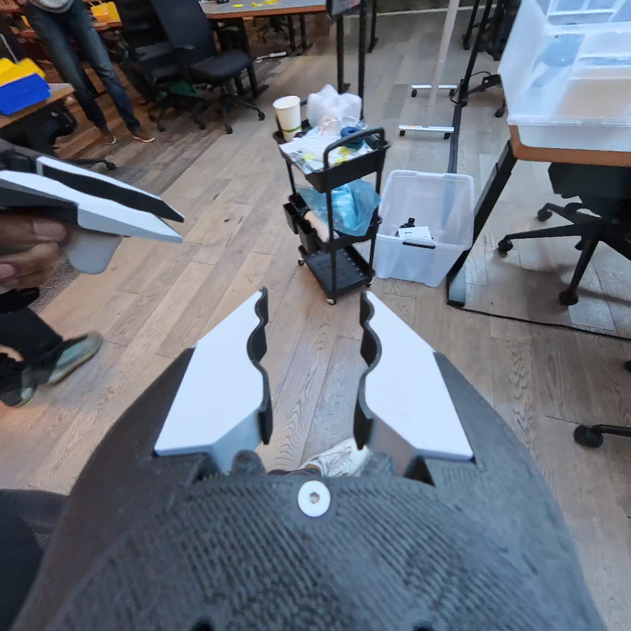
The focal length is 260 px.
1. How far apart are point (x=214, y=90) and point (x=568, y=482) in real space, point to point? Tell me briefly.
Just about 4.54 m.
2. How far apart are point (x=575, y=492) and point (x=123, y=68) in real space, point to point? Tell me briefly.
Just about 4.66 m.
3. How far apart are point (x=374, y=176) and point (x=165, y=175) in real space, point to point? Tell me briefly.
Just about 1.79 m.
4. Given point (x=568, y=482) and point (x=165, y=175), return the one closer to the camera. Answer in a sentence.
Pretty sure it's point (x=568, y=482).
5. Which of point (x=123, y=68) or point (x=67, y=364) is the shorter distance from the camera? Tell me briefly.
Point (x=67, y=364), by the look of it.
